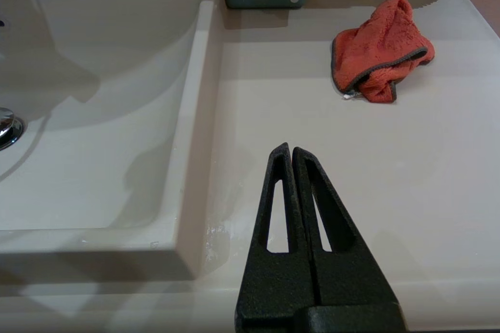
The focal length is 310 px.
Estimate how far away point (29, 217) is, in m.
0.311
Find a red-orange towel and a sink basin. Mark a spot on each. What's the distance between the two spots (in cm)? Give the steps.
Red-orange towel: pixel (379, 51), depth ≈ 33.4 cm
Sink basin: pixel (87, 61), depth ≈ 42.1 cm
Offset across the image ≈ 37.5 cm
Depth offset = 42.1 − 33.4 = 8.7 cm
Total distance = √(offset across the image² + depth offset²) = √(37.5² + 8.7²) = 38.5 cm
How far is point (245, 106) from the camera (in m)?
0.338
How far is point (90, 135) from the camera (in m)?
0.383
